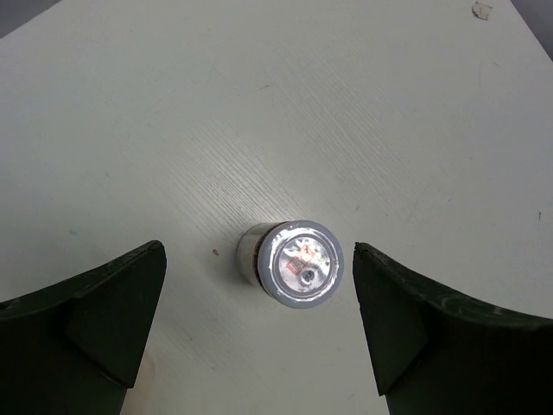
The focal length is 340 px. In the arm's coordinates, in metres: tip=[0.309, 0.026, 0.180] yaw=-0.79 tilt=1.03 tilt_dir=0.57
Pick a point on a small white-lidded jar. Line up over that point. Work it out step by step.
Small white-lidded jar: pixel (292, 258)
Spot straight below the gripper: (205, 248)
Error right in the picture ≈ 0.045 m
Error up in the picture ≈ -0.007 m
Picture right, in the arm's axes = (cos(yaw), sin(yaw)) = (cos(-0.79), sin(-0.79)) = (0.704, -0.710)
Picture up, in the arm's axes = (-sin(yaw), cos(yaw)) = (0.710, 0.704)
Move = error right · picture right + error up · picture up = 0.045 · (0.704, -0.710) + (-0.007) · (0.710, 0.704) = (0.027, -0.037) m
Target = tip + move = (0.309, 0.026) + (0.027, -0.037) = (0.336, -0.011) m
Length of the move = √(0.027² + (-0.037)²) = 0.046 m
Lined up already (within 0.02 m)? 0.046 ≥ 0.02, so no
